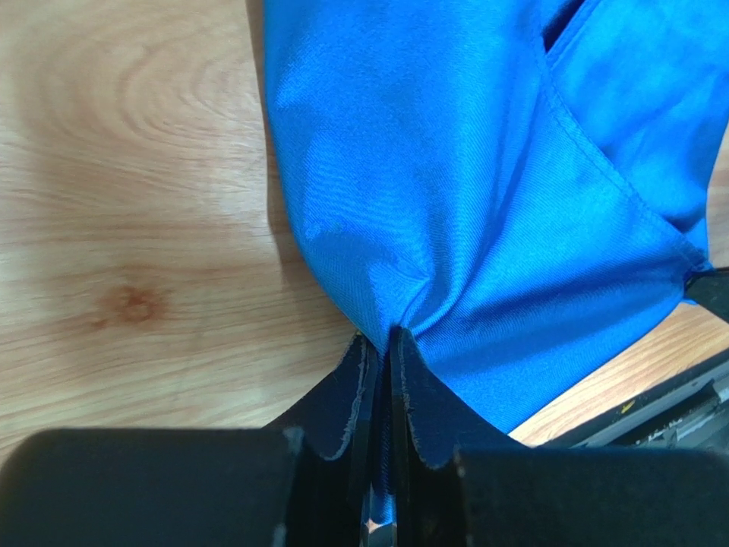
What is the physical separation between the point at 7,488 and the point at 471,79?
140mm

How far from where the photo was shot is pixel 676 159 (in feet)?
0.719

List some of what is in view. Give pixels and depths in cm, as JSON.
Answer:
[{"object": "napkin", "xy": [486, 171], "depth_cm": 15.5}]

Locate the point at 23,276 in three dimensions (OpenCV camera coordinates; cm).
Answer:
(-7.4, 0.1, 11.0)

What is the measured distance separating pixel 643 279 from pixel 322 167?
0.176 m

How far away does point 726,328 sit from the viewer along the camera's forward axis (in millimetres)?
319

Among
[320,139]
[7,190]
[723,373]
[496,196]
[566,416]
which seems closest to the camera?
[7,190]

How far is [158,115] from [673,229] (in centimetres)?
22.4

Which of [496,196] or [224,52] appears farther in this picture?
[496,196]

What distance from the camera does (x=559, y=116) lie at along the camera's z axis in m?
0.177

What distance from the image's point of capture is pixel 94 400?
12.6 cm

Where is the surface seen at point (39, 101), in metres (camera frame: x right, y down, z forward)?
(-0.066, -0.035, 0.102)

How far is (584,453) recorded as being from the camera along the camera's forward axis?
31 mm

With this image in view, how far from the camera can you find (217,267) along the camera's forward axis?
13.2cm

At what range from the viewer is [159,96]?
112mm

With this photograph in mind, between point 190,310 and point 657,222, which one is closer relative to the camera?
point 190,310

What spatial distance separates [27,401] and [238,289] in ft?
0.180

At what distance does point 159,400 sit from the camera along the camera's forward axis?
0.443ft
